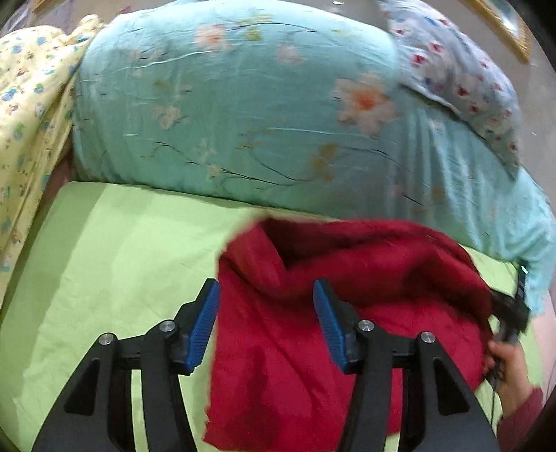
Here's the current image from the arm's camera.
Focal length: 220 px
Camera-to-pixel [403, 126] range in inches?

11.5

How far back from the lens is pixel [265, 48] in inches?

9.2

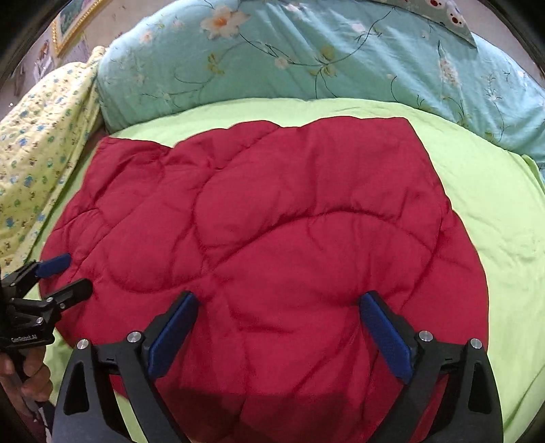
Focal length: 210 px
Camera-to-pixel [221, 134] range in inches?

7.9

How far back from the lens is pixel [251, 338] in inches?

3.7

